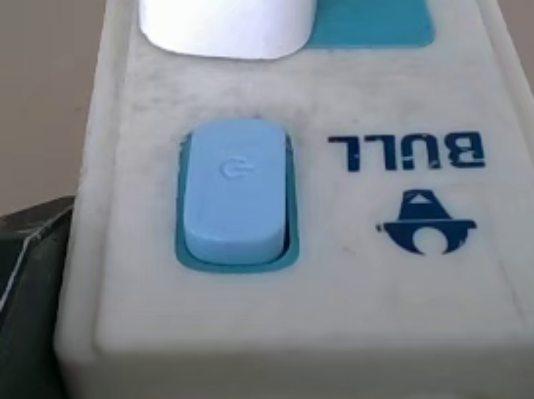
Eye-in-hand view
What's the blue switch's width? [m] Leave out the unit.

0.012

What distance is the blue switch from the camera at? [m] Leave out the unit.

0.081

